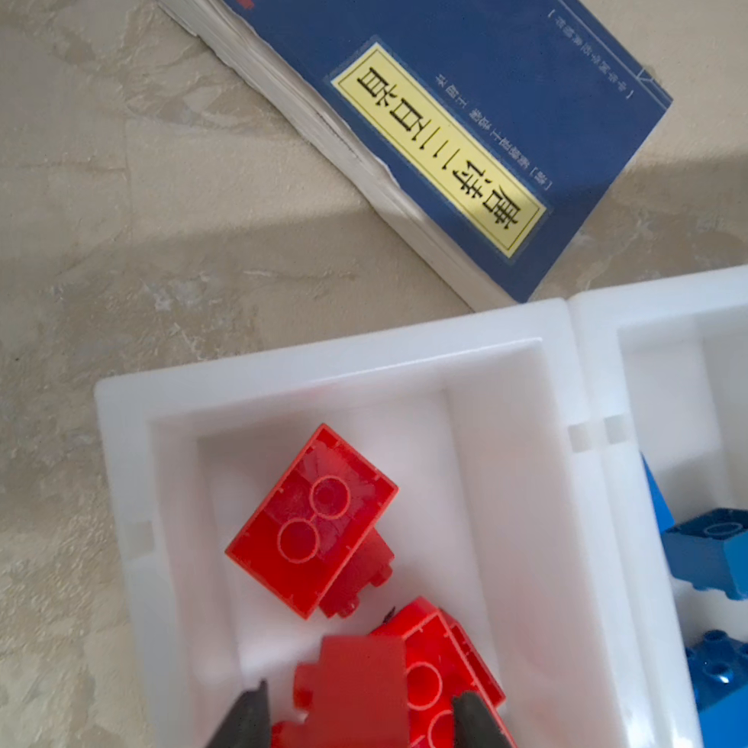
**Tearing strips off a print of this image starting at its top, which of the blue book or the red lego at column 309, row 546 is torn away first?**
The blue book

**Suppose a robot labels objects in order along a horizontal pass, and the blue book gets a later label than the blue brick at column 732, row 552. Did it start at the right or left?**
Right

**Would rotating the camera to the right push the blue brick at column 732, row 552 further from the centre of view?**
No

**Suppose a caption reads 'the red lego at column 309, row 546 appears on the right side of the blue book'. Is the caption in error?**
Yes

